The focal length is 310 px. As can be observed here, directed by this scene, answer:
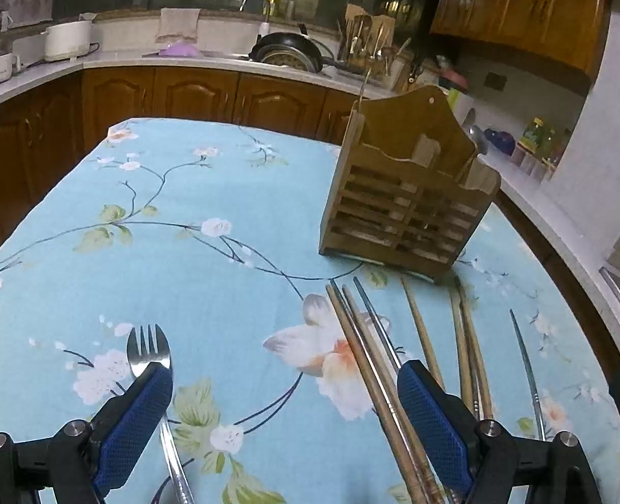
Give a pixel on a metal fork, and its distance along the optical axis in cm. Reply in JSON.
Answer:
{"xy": [171, 447], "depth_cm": 13.6}

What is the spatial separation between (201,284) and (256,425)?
119 mm

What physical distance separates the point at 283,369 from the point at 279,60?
1296mm

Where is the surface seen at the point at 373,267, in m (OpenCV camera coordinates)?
(0.064, 0.015, 0.312)

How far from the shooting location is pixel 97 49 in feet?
3.971

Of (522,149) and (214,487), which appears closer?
(214,487)

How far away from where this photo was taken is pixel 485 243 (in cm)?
44.3

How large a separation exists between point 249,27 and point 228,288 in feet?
5.524

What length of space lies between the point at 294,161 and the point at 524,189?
641 mm

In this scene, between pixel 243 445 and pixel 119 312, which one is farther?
pixel 119 312

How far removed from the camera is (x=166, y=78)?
3.373 ft

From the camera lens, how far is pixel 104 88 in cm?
98.5

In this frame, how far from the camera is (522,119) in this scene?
3.783 ft

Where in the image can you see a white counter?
(16,84)

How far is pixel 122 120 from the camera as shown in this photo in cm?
110.2

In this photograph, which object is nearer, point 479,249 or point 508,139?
point 479,249

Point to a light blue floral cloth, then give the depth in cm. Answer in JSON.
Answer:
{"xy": [194, 261], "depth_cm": 25.2}

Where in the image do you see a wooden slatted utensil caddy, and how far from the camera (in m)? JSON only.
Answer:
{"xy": [403, 199], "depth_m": 0.269}

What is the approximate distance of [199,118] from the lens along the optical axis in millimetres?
1167

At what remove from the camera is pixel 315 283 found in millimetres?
272

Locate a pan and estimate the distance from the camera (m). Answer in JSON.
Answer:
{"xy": [287, 49], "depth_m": 1.112}

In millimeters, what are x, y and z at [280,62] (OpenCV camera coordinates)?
(-105, -801, 1142)
